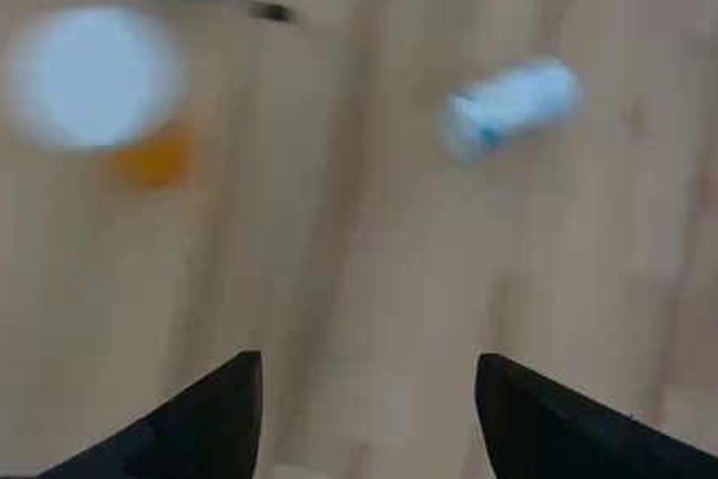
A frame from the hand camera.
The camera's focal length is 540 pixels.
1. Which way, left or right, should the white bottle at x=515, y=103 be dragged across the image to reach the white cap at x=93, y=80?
left
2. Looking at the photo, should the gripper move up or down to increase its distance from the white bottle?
down
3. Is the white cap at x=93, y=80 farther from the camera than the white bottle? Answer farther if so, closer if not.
closer
